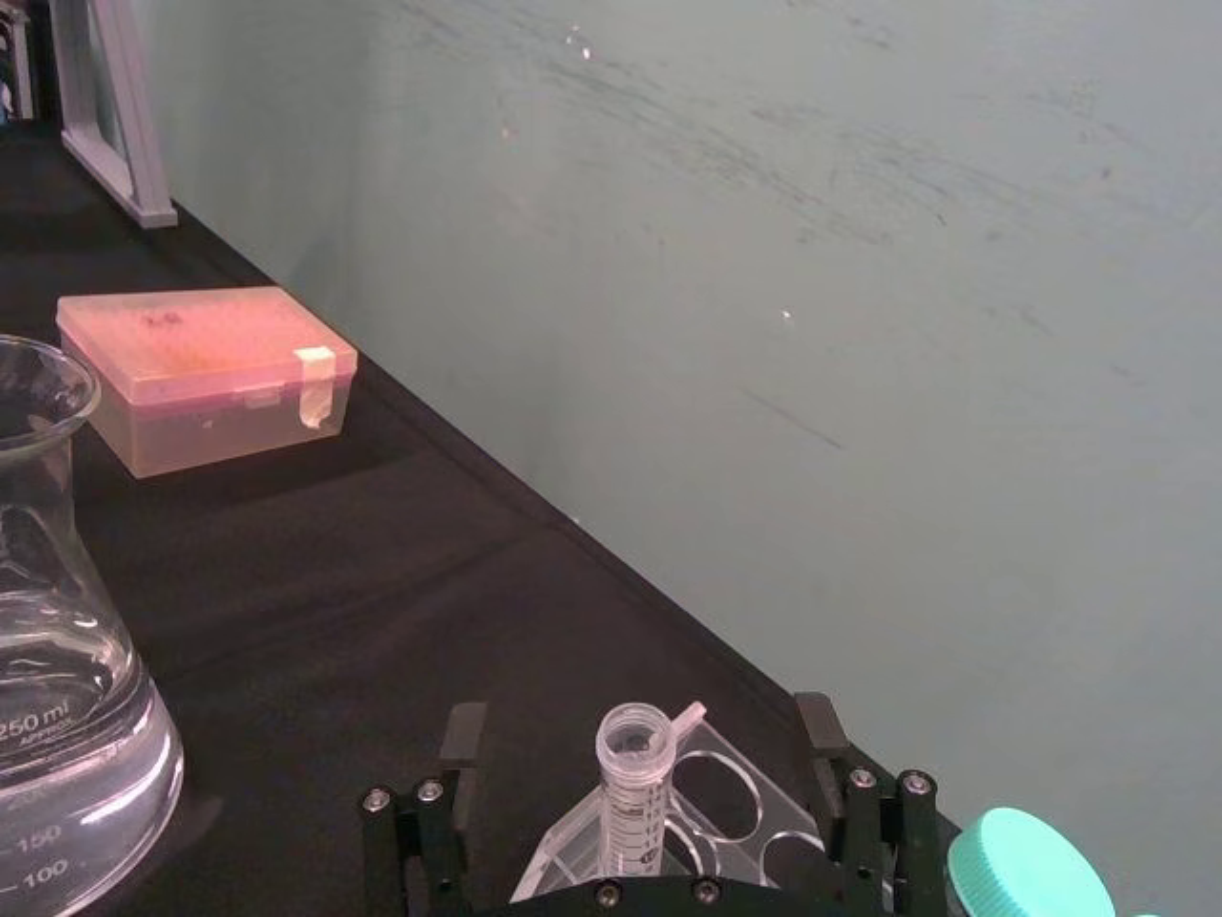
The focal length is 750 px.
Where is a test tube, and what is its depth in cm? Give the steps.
Location: (634, 744)
Opposite edges: (602, 789), (669, 789)
Span in the image = 669 - 602 = 67 px
Physical span ≈ 1.5 cm
Distance = focal length · physical span / span in the image = 750 · 1.5 / 67 = 16.8 cm
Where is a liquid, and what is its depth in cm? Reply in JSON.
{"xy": [90, 753], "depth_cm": 19.3}
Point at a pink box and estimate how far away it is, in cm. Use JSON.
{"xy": [214, 373], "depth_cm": 35.2}
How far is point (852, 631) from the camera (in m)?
0.752
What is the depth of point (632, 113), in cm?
74.2
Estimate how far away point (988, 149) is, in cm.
57.3
